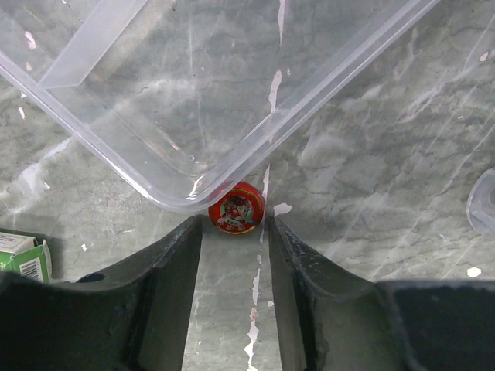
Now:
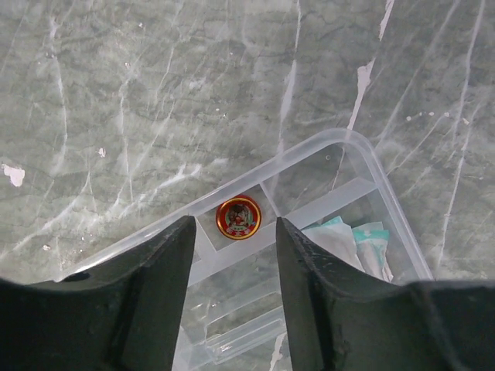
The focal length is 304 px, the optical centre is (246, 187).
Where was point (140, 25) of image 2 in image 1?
out of view
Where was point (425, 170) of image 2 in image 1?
out of view
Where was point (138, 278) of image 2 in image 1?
on the gripper
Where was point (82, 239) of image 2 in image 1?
out of view
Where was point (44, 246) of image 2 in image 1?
out of view
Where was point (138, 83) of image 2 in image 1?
out of view
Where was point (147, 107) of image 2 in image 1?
out of view
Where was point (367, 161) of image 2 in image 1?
out of view
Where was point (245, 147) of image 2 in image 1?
out of view
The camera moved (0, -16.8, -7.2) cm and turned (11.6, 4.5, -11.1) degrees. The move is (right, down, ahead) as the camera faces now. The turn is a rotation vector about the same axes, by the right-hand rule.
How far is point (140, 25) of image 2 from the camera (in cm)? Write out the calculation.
In image 1: out of view, so can't triangulate
Depth ≈ 16.0 cm
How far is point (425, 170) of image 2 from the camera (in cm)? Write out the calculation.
In image 1: out of view, so can't triangulate
Depth ≈ 17.7 cm
